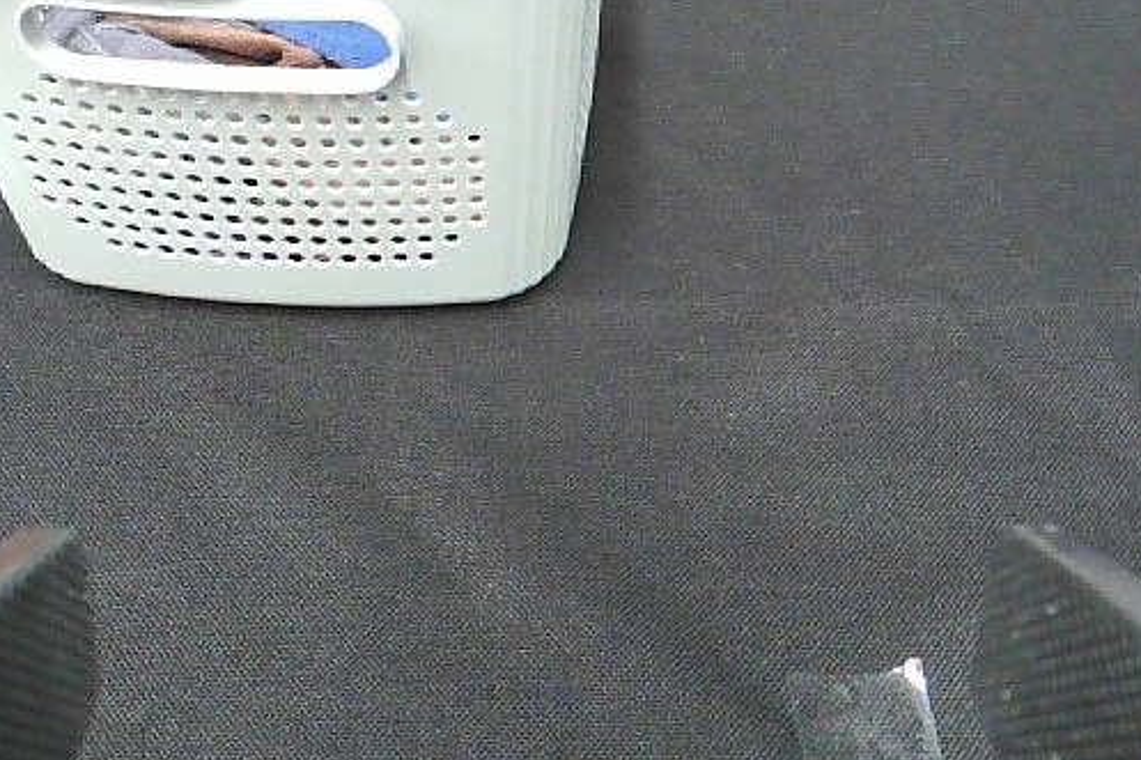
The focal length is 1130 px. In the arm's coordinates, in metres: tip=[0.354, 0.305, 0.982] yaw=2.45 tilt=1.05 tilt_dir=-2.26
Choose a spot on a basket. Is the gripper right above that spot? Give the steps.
Basket: at (317, 157)
Going straight down, the gripper lands: below the picture
Offset right in the picture ≈ -0.076 m
Offset up in the picture ≈ 0.246 m
Picture right, in the arm's axes = (cos(yaw), sin(yaw)) = (cos(2.45), sin(2.45)) = (-0.770, 0.638)
Picture up, in the arm's axes = (-sin(yaw), cos(yaw)) = (-0.638, -0.770)
Move = offset right * picture right + offset up * picture up = -0.076 * (-0.770, 0.638) + 0.246 * (-0.638, -0.770) = (-0.098, -0.238) m
New position = tip + move = (0.354, 0.305) + (-0.098, -0.238) = (0.256, 0.067) m
Length of the move = sqrt((-0.098)^2 + (-0.238)^2) = 0.257 m
Lined up (within 0.02 m)? 0.257 >= 0.02, so no
